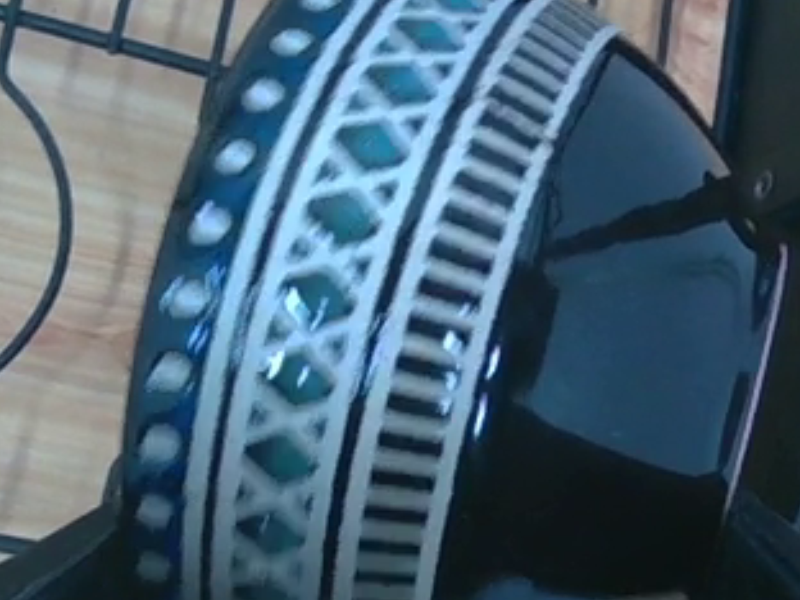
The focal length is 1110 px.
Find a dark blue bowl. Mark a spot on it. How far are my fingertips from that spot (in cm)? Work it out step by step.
Where the fingertips would meet: at (438, 510), depth ≈ 14.9 cm
Dark blue bowl: at (457, 301), depth ≈ 10.0 cm
Forward = object depth - fingertip depth = 10.0 - 14.9 = -4.9 cm
Right of the fingertips ≈ 0.4 cm
Down from the fingertips ≈ -2.5 cm
Straight-line distance = sqrt(forward^2 + right^2 + down^2) = sqrt((-4.9)^2 + 0.4^2 + (-2.5)^2) = 5.5 cm
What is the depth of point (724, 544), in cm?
12.5
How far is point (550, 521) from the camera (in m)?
0.108
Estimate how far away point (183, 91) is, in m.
0.223
